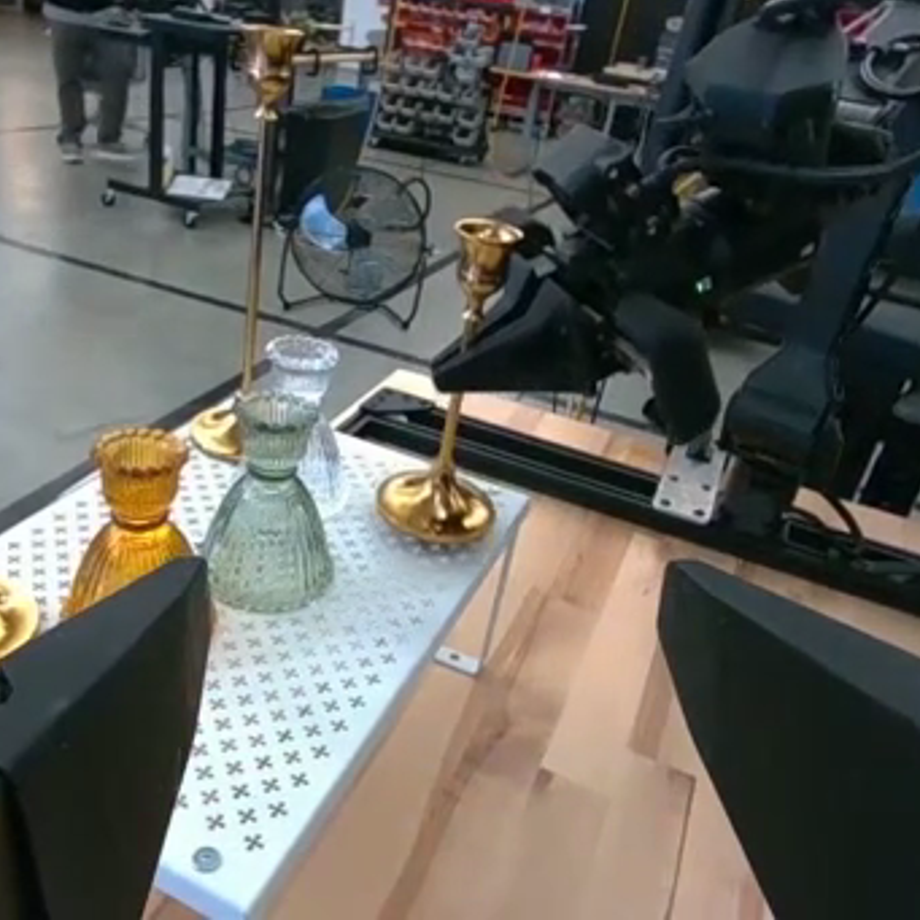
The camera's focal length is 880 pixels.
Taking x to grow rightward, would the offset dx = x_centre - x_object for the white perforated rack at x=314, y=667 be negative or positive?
positive
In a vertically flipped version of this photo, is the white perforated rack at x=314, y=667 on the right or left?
left
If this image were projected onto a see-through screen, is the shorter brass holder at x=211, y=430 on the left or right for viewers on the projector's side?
left
